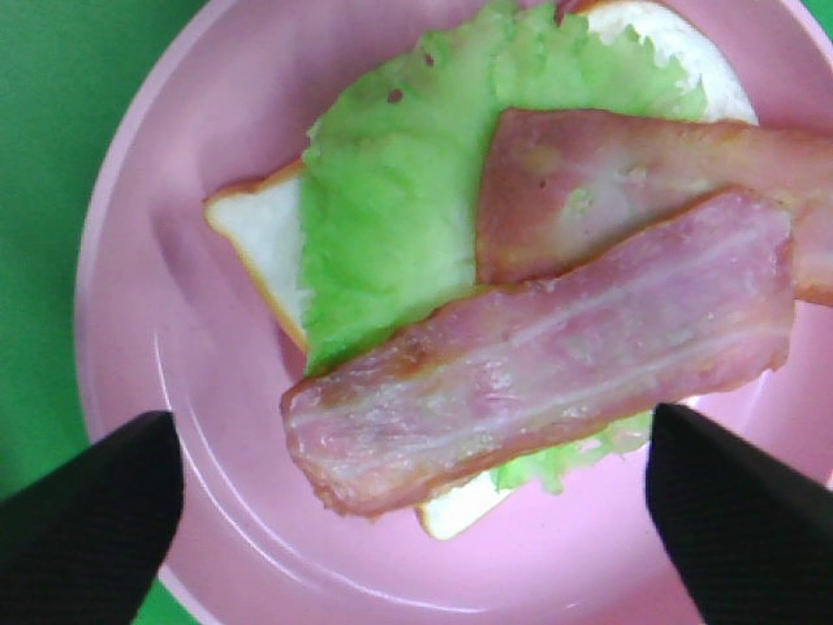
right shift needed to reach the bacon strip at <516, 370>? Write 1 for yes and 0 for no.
1
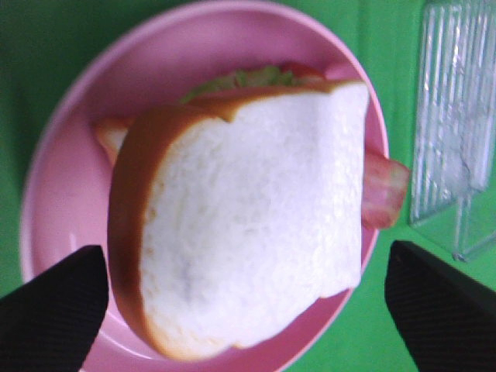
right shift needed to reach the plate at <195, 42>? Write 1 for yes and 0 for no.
0
